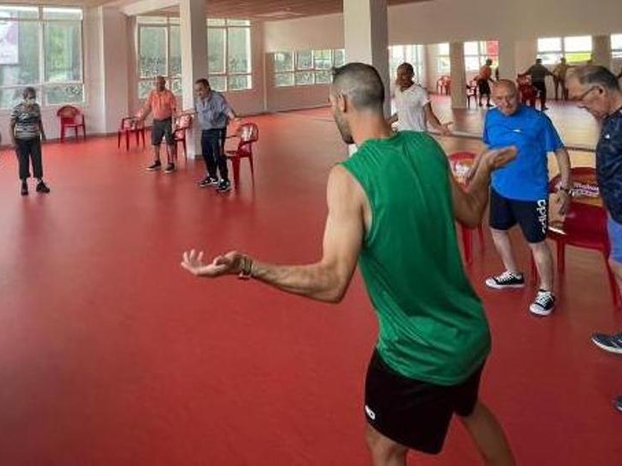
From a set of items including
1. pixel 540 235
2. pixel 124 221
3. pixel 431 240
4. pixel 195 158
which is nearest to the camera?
pixel 431 240

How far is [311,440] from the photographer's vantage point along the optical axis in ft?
8.96

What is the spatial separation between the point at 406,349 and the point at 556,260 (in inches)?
152

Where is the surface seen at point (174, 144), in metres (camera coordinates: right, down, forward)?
(-2.27, -1.47, 11.11)

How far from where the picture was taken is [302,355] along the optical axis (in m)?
3.61

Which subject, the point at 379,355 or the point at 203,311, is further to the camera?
the point at 203,311

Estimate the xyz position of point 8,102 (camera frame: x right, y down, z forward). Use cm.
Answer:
(-697, -301, 1501)

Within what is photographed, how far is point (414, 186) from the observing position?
5.50 ft

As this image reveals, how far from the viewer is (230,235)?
248 inches

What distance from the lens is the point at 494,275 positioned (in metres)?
5.08

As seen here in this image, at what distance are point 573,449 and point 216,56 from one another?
63.7ft

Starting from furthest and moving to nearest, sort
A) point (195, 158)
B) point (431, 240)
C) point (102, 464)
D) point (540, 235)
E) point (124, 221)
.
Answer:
point (195, 158) → point (124, 221) → point (540, 235) → point (102, 464) → point (431, 240)

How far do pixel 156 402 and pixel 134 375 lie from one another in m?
0.35

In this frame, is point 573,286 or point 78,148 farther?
point 78,148

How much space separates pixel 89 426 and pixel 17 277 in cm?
268

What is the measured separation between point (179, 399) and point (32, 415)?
0.65 meters

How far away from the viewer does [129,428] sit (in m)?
2.82

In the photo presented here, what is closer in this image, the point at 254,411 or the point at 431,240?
the point at 431,240

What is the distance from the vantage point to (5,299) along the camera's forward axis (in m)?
4.58

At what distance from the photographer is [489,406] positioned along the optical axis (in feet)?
9.90

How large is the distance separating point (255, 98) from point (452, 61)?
617 cm

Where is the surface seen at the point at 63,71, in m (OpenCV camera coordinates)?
(-5.97, -3.89, 15.85)

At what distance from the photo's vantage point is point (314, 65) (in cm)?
2395
